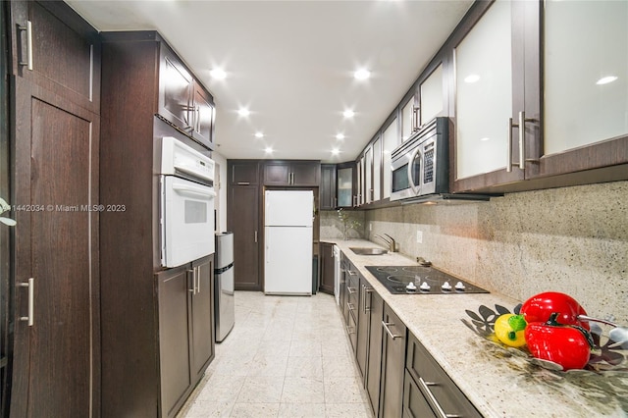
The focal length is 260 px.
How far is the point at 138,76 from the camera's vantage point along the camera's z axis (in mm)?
1483

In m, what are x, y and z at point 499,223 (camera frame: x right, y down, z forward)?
(1.01, 0.08, 1.40)

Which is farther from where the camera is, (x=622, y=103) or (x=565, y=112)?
(x=565, y=112)

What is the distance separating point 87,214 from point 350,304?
2171 mm

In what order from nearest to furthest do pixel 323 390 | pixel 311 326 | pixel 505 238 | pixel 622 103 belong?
1. pixel 622 103
2. pixel 505 238
3. pixel 323 390
4. pixel 311 326

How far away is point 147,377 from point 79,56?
181 centimetres

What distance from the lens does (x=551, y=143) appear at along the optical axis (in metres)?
0.78

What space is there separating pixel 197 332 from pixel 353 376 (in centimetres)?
134

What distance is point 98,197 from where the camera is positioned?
149cm

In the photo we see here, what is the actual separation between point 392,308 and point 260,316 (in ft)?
8.90

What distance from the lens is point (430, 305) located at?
1.21 meters

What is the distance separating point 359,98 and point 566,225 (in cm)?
168

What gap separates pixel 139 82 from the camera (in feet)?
4.86

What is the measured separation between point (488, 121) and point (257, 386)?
236 centimetres

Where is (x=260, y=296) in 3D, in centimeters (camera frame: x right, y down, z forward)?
(-90, 148, 433)

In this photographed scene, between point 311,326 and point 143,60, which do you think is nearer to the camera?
point 143,60

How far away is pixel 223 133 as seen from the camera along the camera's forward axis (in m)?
3.21

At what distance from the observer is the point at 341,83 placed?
197 centimetres

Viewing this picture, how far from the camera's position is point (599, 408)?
0.56 metres

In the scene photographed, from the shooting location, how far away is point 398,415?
116 cm

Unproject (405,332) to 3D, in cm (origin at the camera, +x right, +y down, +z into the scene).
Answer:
(39, 52, 109)

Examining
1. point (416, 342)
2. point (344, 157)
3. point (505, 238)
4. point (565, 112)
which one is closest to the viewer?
point (565, 112)

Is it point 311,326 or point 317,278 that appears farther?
point 317,278
